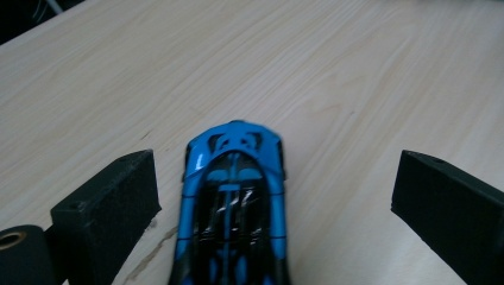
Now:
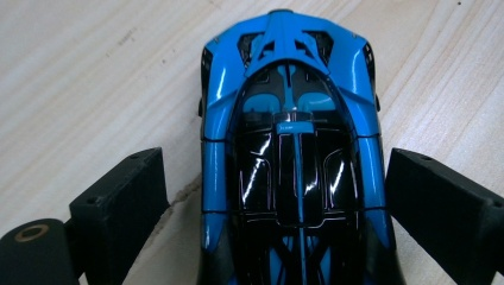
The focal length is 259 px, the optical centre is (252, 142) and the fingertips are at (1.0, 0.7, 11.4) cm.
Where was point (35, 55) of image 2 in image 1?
[89, 145]
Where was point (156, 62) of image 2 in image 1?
[162, 150]
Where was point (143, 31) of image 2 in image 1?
[156, 131]
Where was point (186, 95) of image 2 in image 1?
[178, 171]
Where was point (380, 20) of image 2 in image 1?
[304, 123]
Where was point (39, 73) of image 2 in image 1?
[90, 156]
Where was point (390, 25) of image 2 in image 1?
[309, 126]
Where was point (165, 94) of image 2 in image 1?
[166, 170]
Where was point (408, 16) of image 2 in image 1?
[321, 120]
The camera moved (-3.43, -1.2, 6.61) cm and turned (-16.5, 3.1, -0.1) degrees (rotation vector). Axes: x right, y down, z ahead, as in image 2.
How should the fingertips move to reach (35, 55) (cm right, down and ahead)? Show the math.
In image 1: (89, 145)
Lens distortion: small
With the camera's turn undone = (89, 145) rotated by (16.5, -3.1, 0.1) degrees = (62, 67)
Shift in x = 62 - 35 = 27 px
Pixels from centre = 62 - 252 = -190 px
Depth = (focal length · move right - pixels from centre · move ahead) / shift = (259 · (-3.43) - (-190) · 6.61) / 27 = (-888.37 - (-1255.9)) / 27 = 367.53 / 27 = 13.6 cm
Right of the camera = (x - centre x) · depth / focal length = (35 - 252) · 13.6 / 259 = -11.4 cm
Down from the camera = (y - centre y) · depth / focal length = (55 - 142) · 13.6 / 259 = -4.6 cm
From the fingertips = (right, down, depth) - fingertips = (-11.4, -4.6, 13.6) - (1.0, 0.7, 11.4) = (-12.4, -5.3, 2.2) cm
Would the fingertips close on that exact spot? no
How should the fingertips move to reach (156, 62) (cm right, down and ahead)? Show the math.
In image 1: (162, 150)
Lens distortion: small
With the camera's turn undone = (162, 150) rotated by (16.5, -3.1, 0.1) degrees = (143, 73)
Shift in x = 143 - 156 = -13 px
Pixels from centre = 143 - 252 = -109 px
Depth = (focal length · move right - pixels from centre · move ahead) / shift = (259 · (-3.43) - (-109) · 6.61) / (-13) = (-888.37 - (-720.49)) / (-13) = -167.88 / (-13) = 12.9 cm
Right of the camera = (x - centre x) · depth / focal length = (156 - 252) · 12.9 / 259 = -4.8 cm
Down from the camera = (y - centre y) · depth / focal length = (62 - 142) · 12.9 / 259 = -4.0 cm
From the fingertips = (right, down, depth) - fingertips = (-4.8, -4.0, 12.9) - (1.0, 0.7, 11.4) = (-5.8, -4.7, 1.5) cm
Would the fingertips close on that exact spot? no
